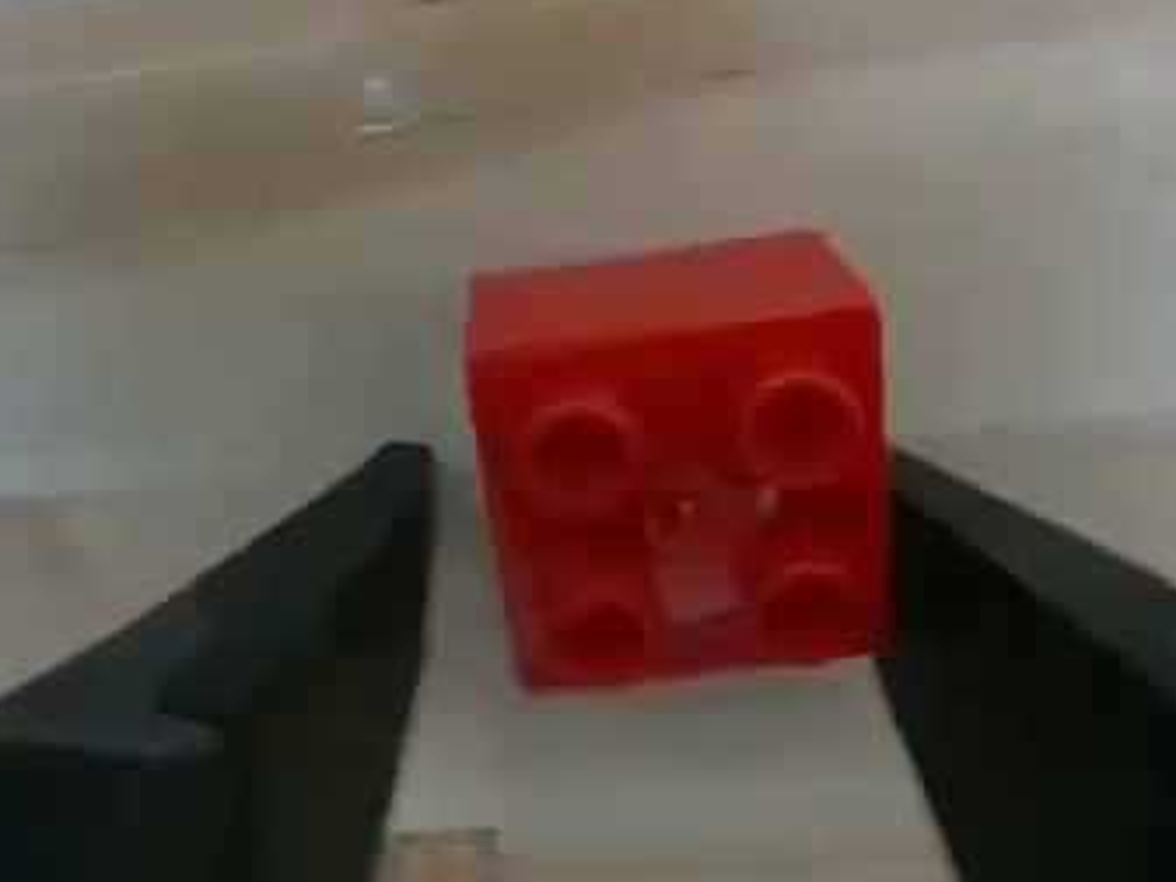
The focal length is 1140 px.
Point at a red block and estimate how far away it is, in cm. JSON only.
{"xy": [677, 369], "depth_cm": 8.2}
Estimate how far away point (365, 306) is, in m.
0.097
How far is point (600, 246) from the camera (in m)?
0.096
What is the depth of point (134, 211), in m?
0.094
